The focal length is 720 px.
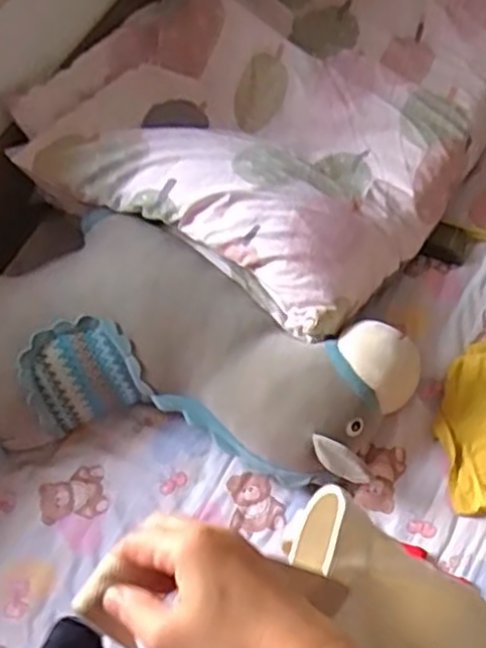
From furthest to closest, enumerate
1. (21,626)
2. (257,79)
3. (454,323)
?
(257,79), (454,323), (21,626)

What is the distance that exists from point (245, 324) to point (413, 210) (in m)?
0.394

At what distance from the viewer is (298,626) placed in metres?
0.304

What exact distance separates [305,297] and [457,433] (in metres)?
0.364

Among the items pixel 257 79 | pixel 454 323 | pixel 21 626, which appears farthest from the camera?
pixel 257 79

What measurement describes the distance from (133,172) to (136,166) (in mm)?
11

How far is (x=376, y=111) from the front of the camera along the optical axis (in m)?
1.480

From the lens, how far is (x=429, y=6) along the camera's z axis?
1.612 meters

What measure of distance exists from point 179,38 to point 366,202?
506 millimetres

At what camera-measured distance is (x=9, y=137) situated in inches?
55.91

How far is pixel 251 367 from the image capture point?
1.215 metres

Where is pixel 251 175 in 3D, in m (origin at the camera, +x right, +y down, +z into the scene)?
(0.019, -0.242, 1.294)

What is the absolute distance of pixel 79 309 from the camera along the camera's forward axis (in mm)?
1303

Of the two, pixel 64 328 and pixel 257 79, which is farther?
pixel 257 79

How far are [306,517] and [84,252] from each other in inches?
31.07

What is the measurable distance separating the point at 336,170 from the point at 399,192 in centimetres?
12.7

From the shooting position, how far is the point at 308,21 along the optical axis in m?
1.643

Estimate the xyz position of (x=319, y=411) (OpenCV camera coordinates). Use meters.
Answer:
(0.126, 0.144, 1.184)

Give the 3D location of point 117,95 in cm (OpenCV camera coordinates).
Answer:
(-22.2, -40.6, 146.5)

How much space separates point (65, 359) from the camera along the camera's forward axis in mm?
1247

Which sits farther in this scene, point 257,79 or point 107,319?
point 257,79

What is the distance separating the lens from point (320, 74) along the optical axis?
4.991 ft

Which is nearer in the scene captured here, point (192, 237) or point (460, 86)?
point (192, 237)
